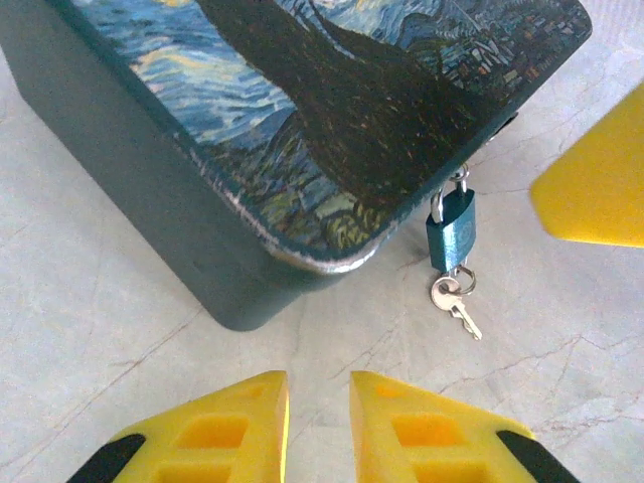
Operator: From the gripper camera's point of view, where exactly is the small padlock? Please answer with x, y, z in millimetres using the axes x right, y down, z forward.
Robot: [50, -7, 147]
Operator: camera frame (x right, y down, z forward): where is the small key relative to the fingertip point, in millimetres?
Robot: [57, -10, 77]
